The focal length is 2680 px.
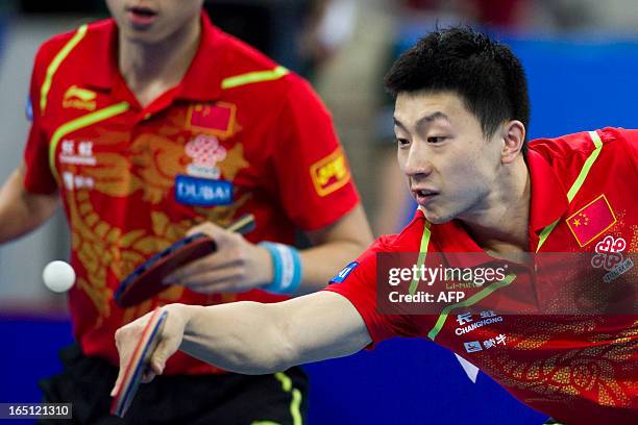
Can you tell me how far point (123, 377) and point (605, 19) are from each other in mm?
12295

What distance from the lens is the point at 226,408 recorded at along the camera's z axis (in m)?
7.57

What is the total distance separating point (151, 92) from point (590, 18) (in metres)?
9.32

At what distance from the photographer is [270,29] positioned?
12.9m

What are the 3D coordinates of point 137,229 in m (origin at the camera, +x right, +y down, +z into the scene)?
(-0.54, 0.05, 7.89)

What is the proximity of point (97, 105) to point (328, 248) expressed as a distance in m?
0.84

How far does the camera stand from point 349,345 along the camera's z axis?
6582 millimetres

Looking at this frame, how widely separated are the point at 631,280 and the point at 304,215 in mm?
1409

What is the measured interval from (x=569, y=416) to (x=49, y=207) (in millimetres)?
2405

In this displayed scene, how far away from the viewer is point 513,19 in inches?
573

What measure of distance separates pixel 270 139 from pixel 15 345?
231 cm

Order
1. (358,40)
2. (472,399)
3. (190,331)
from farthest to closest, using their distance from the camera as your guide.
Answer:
(358,40) → (472,399) → (190,331)

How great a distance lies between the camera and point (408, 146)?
6.45 meters

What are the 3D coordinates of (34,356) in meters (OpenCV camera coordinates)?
(-1.03, 0.52, 9.70)

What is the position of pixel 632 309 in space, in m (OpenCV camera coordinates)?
(0.78, 0.24, 6.70)

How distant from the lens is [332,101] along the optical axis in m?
11.9

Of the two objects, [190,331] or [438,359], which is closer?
[190,331]

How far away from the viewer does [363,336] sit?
6609mm

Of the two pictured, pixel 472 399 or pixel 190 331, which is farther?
pixel 472 399

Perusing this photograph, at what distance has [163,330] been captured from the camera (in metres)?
5.58

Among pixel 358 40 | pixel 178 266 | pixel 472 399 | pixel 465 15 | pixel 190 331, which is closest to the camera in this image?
pixel 190 331

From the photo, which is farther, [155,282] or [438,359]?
[438,359]

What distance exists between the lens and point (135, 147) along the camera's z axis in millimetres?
7945
